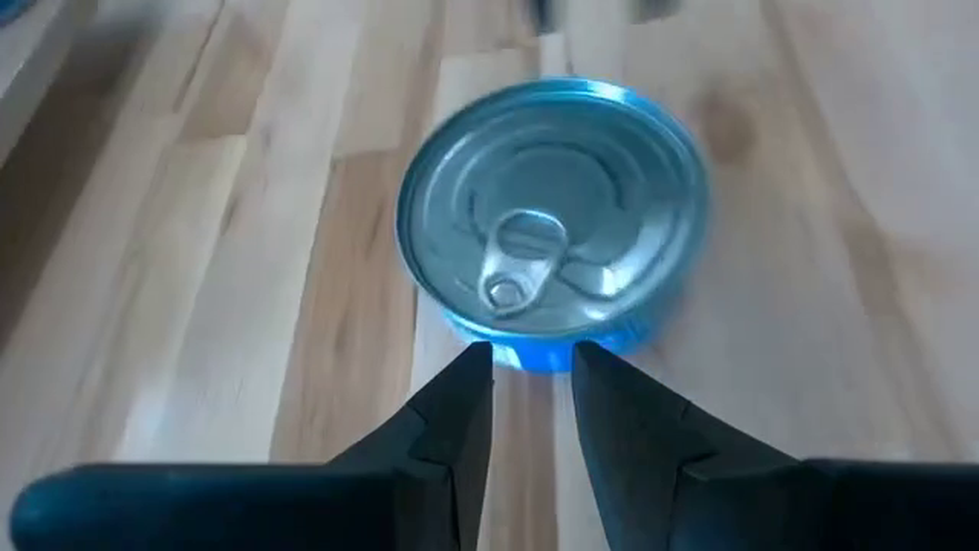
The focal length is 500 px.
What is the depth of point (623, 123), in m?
0.160
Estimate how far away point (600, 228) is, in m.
0.155
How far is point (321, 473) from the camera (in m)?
0.035
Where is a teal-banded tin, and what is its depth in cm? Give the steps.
Pixel: (556, 198)
Endpoints: (418, 151), (681, 283)
Apparent size = sqrt((681 - 418)**2 + (283 - 151)**2) = 294 px
Actual size ~ 9.3 cm
Depth = focal length * actual size / apparent size = 500 * 9.3 / 294 = 15.8 cm
